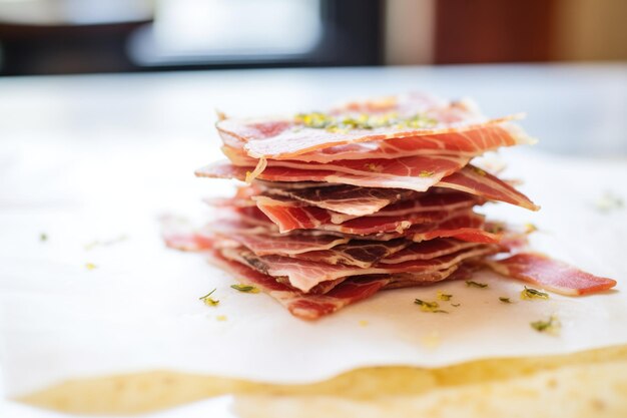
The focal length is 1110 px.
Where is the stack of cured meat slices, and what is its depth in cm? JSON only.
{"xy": [368, 202], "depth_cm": 28.0}
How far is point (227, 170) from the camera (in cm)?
30.5
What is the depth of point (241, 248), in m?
0.311
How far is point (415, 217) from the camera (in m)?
0.294
